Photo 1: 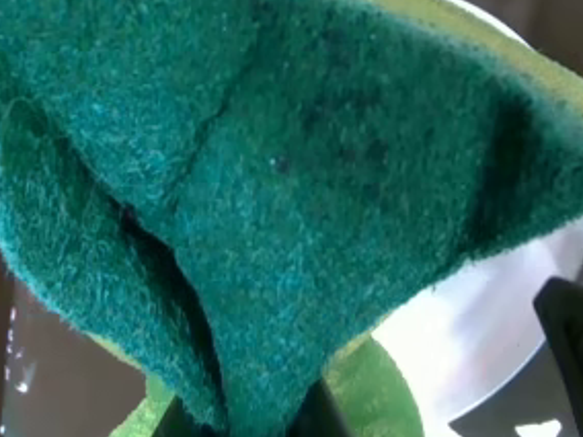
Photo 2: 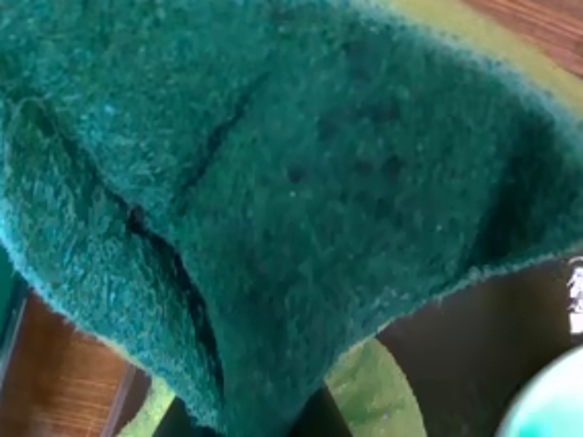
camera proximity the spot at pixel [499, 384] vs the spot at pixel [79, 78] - the spot at pixel [79, 78]
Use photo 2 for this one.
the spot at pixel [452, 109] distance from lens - 0.066 meters
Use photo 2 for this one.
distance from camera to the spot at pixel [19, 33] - 0.060 meters
